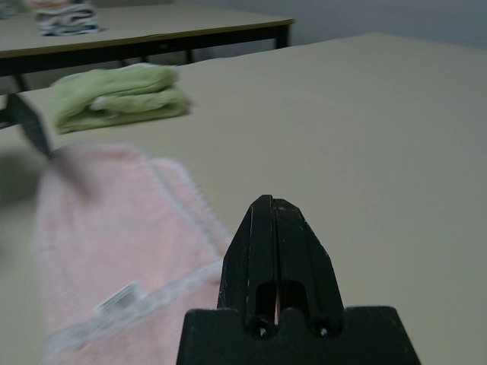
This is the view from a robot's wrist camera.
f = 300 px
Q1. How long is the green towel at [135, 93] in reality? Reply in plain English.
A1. I'd put the green towel at [135, 93] at 0.168 m.

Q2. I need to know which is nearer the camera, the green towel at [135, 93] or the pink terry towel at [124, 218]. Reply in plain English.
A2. The pink terry towel sits closer.

